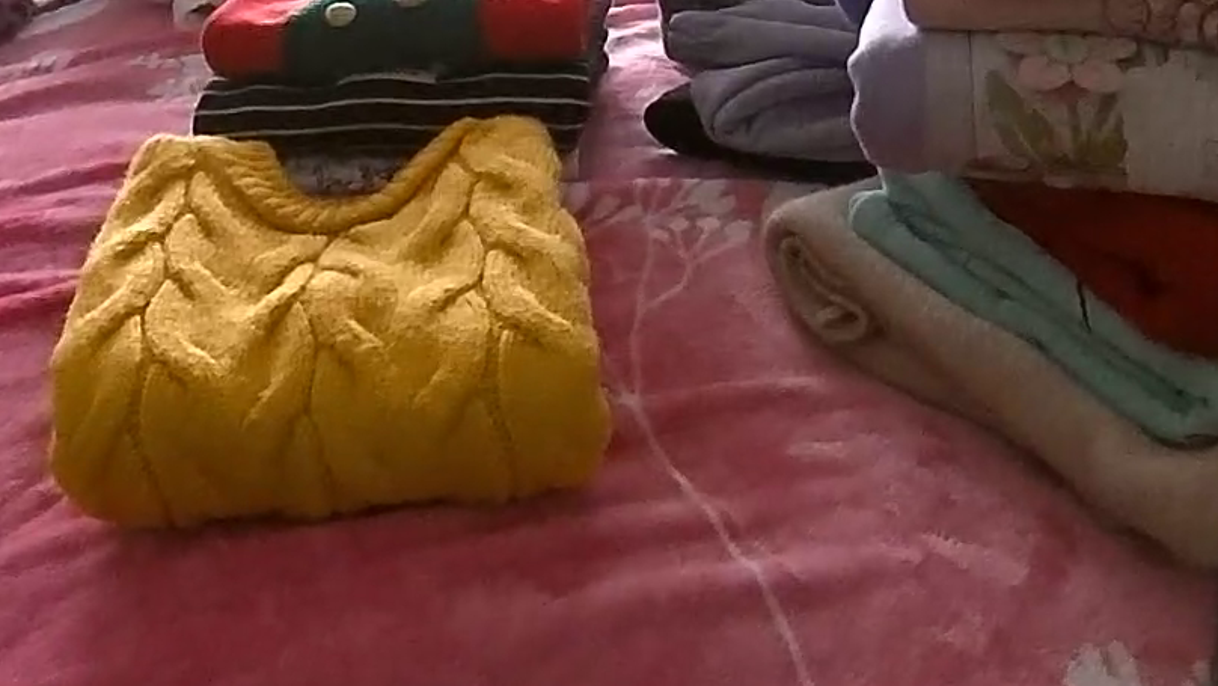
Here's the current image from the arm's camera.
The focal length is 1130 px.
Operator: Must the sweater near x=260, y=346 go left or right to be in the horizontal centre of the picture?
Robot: Right
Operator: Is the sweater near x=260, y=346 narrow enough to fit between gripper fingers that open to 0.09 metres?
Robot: No
